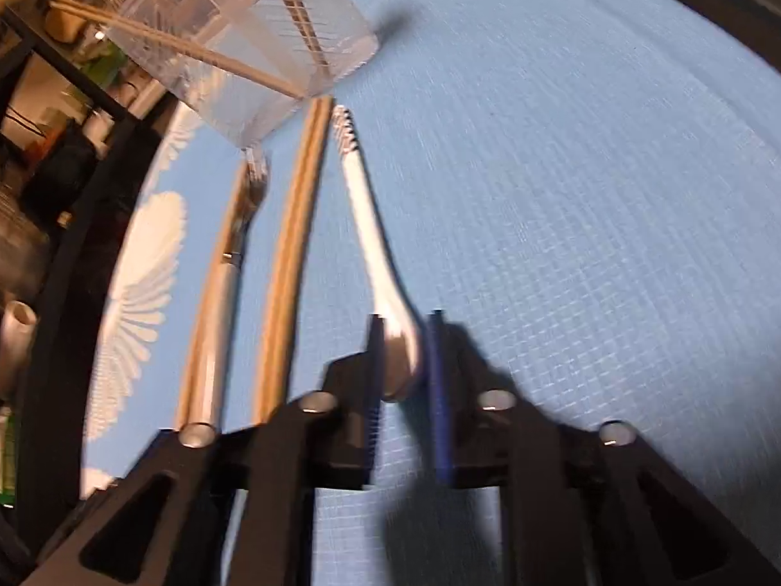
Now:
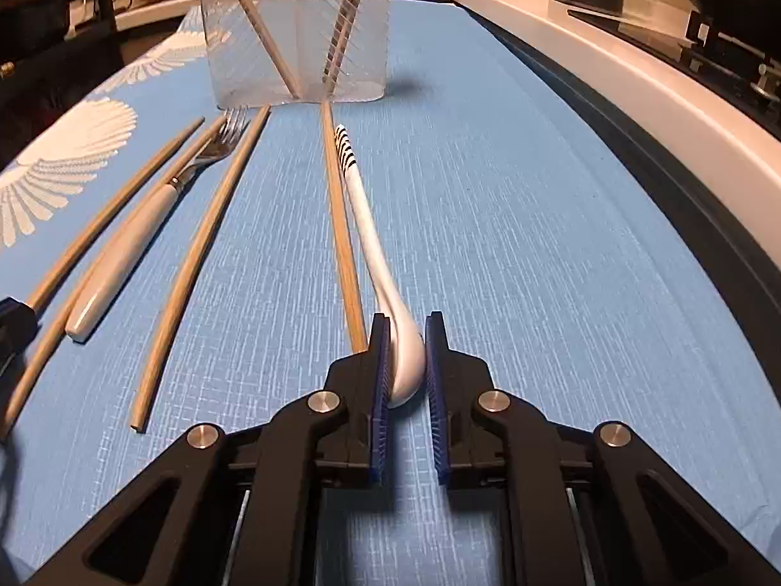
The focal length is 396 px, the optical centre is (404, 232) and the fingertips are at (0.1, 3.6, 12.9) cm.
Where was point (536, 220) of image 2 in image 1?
[578, 114]
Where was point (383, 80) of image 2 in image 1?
[369, 32]
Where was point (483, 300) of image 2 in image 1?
[546, 252]
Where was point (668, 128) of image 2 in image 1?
out of view
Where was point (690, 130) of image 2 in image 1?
out of view
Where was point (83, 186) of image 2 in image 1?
[168, 293]
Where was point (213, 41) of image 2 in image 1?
[195, 103]
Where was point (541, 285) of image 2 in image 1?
[607, 203]
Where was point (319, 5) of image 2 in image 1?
[259, 13]
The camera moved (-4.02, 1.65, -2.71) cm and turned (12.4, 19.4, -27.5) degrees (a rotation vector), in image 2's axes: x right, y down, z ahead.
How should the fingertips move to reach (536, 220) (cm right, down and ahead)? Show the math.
Same point in image 1: (578, 114)
Lens distortion: too large to triangulate
Depth: about 18.9 cm
Right of the camera: about 6.6 cm
Down from the camera: about -0.6 cm
Offset = (right, down, depth) - fingertips = (6.6, -0.6, 18.9) - (0.1, 3.6, 12.9) = (6.5, -4.2, 6.0) cm
Would the fingertips close on that exact spot? no
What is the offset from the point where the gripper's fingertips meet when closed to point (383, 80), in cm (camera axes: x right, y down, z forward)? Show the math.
Same point in image 1: (369, 32)
Lens distortion: too large to triangulate
Depth: about 29.5 cm
Right of the camera: about -1.7 cm
Down from the camera: about -11.9 cm
Offset = (right, down, depth) - fingertips = (-1.7, -11.9, 29.5) - (0.1, 3.6, 12.9) = (-1.8, -15.5, 16.6) cm
Would the fingertips close on that exact spot? no
